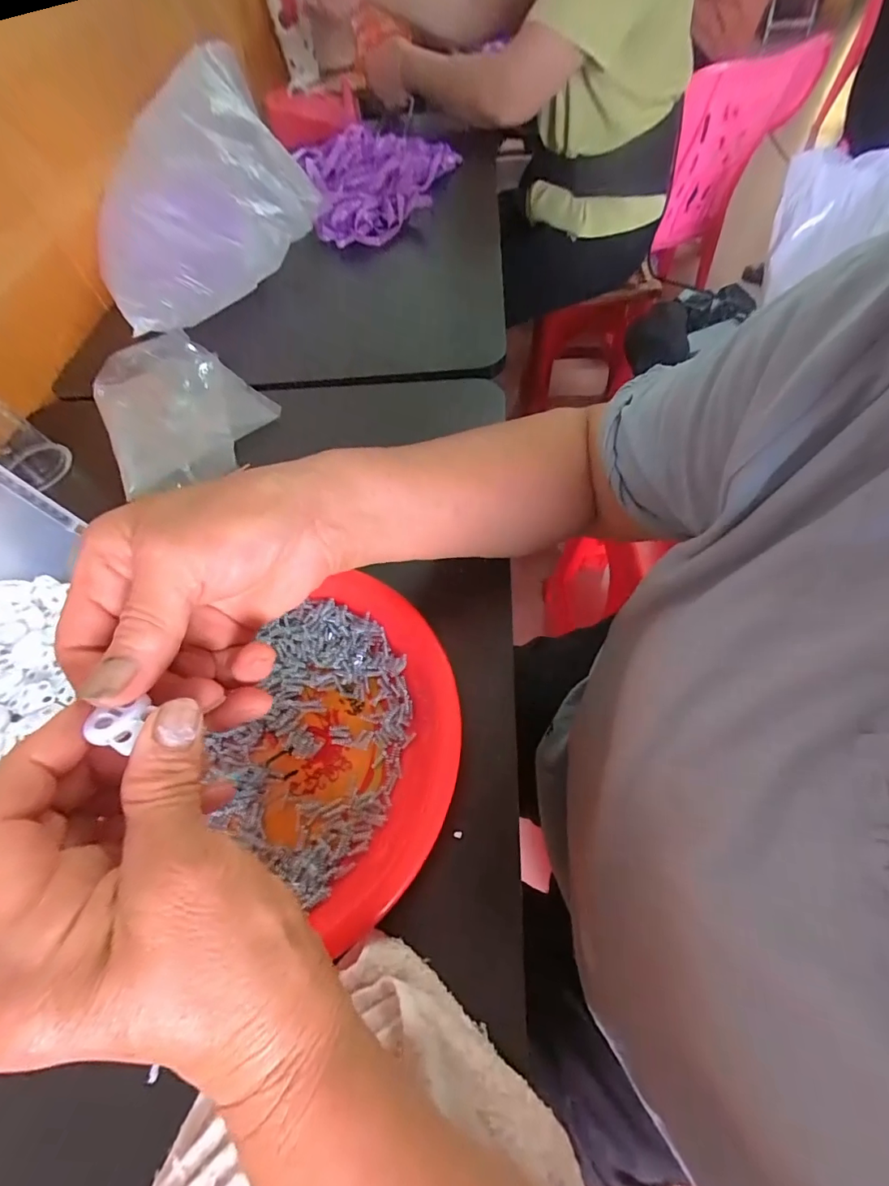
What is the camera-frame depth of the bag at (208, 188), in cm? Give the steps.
Opposite edges: (141, 110), (251, 292)
True span parallel to the image plane ≈ 23.7 cm
Span in the image = sqrt((251 - 141)^2 + (292 - 110)^2) = 213 px
Focal length ≈ 470 px
Depth = focal length * true span / span in the image = 470 * 23.7 / 213 = 52.3 cm
